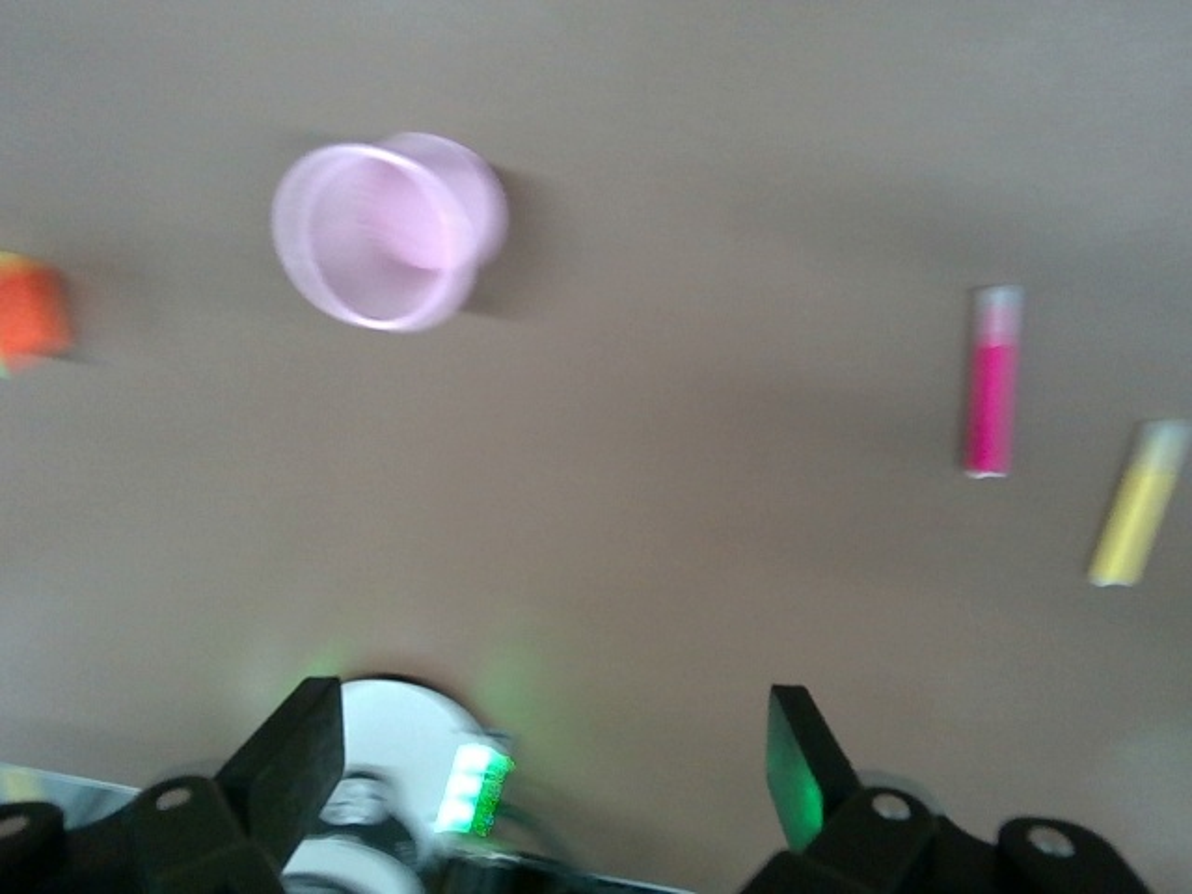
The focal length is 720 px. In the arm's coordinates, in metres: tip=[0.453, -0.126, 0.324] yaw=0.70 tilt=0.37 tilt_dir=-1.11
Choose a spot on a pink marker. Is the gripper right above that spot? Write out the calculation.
Pink marker: pixel (999, 302)
Going straight down, the gripper lands at: (631, 327)
Gap right in the picture ≈ 0.224 m
Gap up in the picture ≈ 0.019 m
Picture right, in the arm's axes = (cos(yaw), sin(yaw)) = (cos(0.70), sin(0.70)) = (0.765, 0.644)
Picture up, in the arm's axes = (-sin(yaw), cos(yaw)) = (-0.644, 0.765)
Move = gap right × picture right + gap up × picture up = 0.224 × (0.765, 0.644) + 0.019 × (-0.644, 0.765) = (0.159, 0.159) m
New position = tip + move = (0.453, -0.126) + (0.159, 0.159) = (0.612, 0.033) m
Length of the move = √(0.159² + 0.159²) = 0.225 m
Lined up (within 0.02 m)? 0.225 ≥ 0.02, so no
